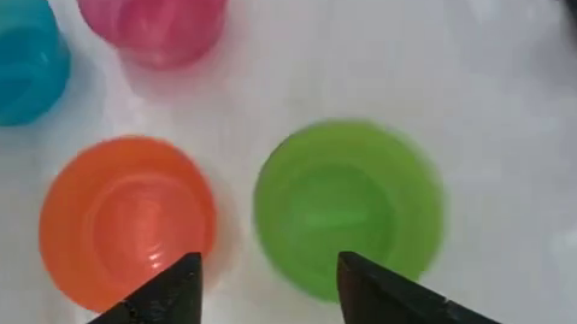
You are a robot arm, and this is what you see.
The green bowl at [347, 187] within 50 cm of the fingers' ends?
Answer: yes
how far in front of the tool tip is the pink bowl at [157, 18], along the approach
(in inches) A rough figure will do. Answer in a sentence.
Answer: Along where the gripper points, the separation between its tips and the pink bowl at [157, 18] is 10 in.
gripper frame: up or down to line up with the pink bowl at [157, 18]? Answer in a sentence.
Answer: For pointing at the pink bowl at [157, 18], the required vertical shift in the end effector's frame is up.
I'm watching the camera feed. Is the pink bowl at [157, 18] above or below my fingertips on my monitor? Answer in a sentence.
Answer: The pink bowl at [157, 18] appears above the fingertips in the picture.
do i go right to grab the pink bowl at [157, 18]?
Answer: no
